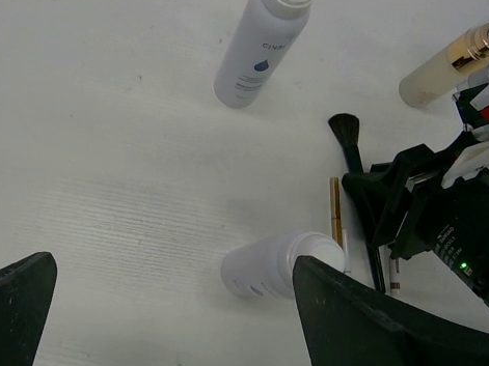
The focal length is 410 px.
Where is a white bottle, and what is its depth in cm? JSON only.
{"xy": [274, 18], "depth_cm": 26.0}
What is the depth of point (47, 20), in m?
0.372
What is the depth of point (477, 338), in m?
0.072
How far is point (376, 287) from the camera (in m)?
0.369
